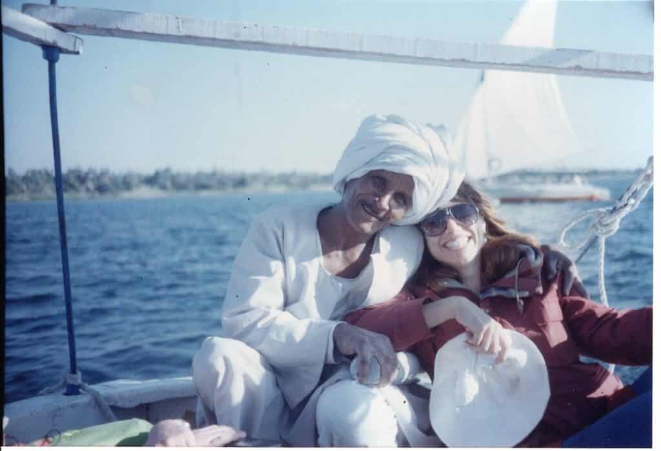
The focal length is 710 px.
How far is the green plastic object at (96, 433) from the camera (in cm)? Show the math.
Opposite edges: (56, 435), (148, 434)
True size ≈ 27.5 cm
Size in the image = sqrt((148 - 56)^2 + (435 - 434)^2) = 92 px
Distance = focal length * true size / size in the image = 710 * 27.5 / 92 = 212.2 cm
